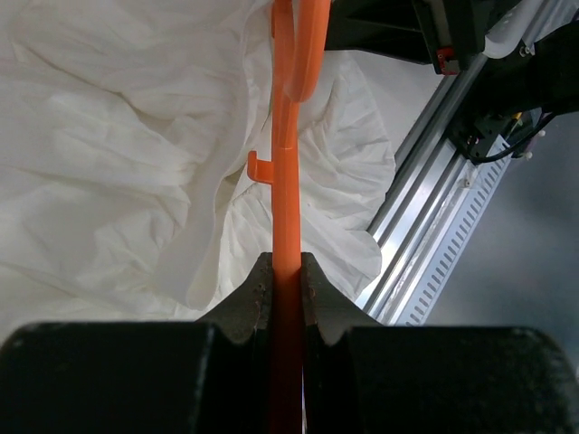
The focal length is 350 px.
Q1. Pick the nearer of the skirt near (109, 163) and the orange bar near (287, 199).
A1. the orange bar

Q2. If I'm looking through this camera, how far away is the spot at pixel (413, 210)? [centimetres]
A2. 42.7 centimetres

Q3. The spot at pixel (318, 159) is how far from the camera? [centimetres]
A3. 35.1 centimetres

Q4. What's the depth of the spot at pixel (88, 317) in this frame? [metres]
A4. 0.280 metres

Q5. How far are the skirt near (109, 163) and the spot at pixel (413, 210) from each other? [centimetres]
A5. 33.0 centimetres

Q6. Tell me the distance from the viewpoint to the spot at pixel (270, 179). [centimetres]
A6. 16.2 centimetres

